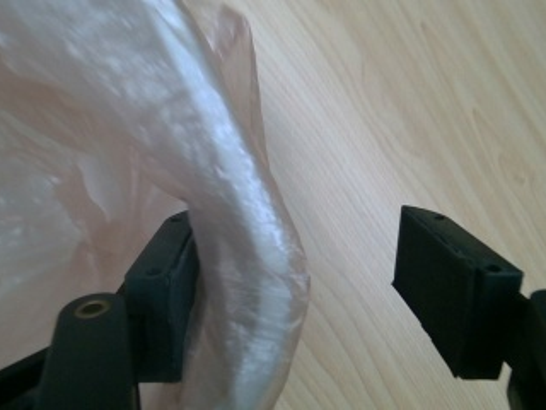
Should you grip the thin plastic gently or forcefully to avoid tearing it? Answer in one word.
Gently
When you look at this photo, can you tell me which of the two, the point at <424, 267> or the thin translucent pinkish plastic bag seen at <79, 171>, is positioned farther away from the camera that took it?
The thin translucent pinkish plastic bag seen at <79, 171>
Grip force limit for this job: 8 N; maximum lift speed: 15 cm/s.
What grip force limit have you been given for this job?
My grip force limit for this job is 8 N.
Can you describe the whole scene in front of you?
I see my two dark gripper fingers held apart above a light surface with a wood-grain pattern. A crinkled, shiny sheet of thin plastic fills the left side, and its folded edge runs between my fingers. The right side of the surface looks clear apart from my other finger.
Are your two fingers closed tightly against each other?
No, there is a wide gap between them.
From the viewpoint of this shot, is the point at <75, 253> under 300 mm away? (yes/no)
Yes
